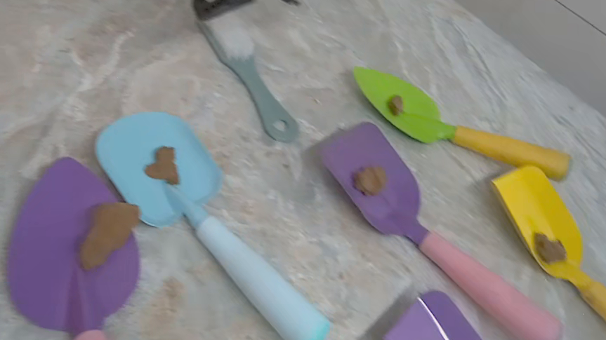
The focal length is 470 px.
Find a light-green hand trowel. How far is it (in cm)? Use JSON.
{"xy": [403, 103], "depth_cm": 44.7}
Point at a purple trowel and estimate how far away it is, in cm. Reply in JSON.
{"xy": [356, 149], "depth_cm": 37.9}
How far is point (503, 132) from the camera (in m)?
0.476
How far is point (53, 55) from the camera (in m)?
0.377
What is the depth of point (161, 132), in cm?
34.3
